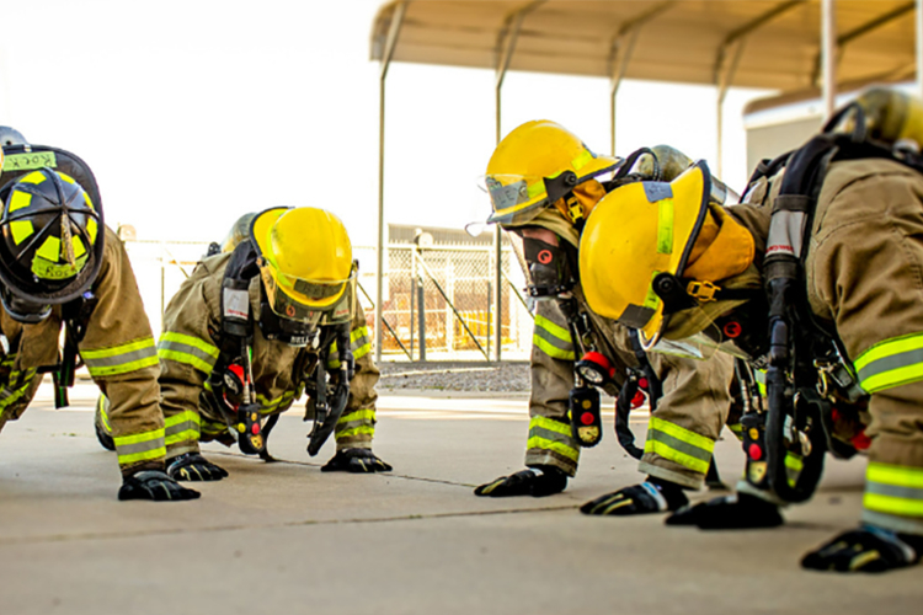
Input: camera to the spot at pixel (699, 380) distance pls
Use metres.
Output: 2.56 m
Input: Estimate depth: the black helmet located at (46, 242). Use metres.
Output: 2.93 m
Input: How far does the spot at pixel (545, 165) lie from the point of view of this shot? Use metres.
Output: 2.90 m
